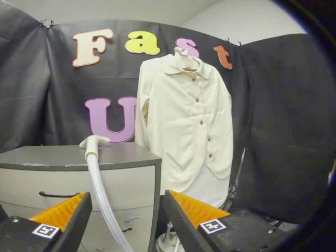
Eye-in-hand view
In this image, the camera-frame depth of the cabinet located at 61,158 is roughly 0.320 m.
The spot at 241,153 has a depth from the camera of 1.151 m.
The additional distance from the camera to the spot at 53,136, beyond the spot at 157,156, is 0.236 m.
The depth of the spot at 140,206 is 0.337 m.
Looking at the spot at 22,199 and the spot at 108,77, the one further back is the spot at 108,77.
